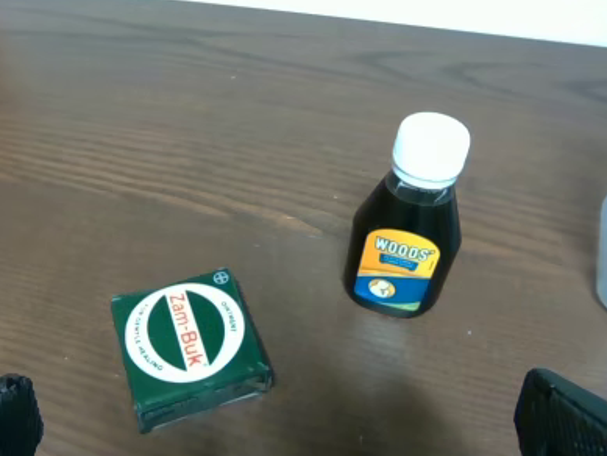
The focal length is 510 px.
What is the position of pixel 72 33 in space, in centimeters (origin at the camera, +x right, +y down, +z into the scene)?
(-24.7, -20.8, 51.9)

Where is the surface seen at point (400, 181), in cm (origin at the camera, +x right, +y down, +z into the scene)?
(4.3, -2.1, 23.2)

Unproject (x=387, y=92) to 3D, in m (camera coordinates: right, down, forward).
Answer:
(0.075, -0.122, 0.464)

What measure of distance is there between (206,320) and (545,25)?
1.664 ft

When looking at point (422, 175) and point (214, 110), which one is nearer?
point (422, 175)

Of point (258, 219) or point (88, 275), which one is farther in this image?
point (258, 219)

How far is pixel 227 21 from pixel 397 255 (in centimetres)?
41.1

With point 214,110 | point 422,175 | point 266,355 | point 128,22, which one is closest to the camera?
point 422,175

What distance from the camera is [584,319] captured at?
0.968 ft

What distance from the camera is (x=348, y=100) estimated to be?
0.449 metres

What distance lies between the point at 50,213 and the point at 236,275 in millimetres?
136

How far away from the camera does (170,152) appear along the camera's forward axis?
1.249 ft

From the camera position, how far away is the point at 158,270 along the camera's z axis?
0.297 metres

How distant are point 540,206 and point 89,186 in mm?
315

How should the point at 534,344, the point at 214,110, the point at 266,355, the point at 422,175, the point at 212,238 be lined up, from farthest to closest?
1. the point at 214,110
2. the point at 212,238
3. the point at 534,344
4. the point at 266,355
5. the point at 422,175

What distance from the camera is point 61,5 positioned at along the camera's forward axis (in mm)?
572

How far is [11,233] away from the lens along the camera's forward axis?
30.9 centimetres

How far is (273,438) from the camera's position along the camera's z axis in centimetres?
23.3

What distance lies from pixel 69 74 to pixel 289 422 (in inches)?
15.15

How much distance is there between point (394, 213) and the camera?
0.240m

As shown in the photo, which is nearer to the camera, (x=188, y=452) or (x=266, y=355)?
(x=188, y=452)

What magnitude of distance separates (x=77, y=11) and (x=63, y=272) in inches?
15.85

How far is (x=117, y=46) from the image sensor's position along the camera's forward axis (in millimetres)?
503
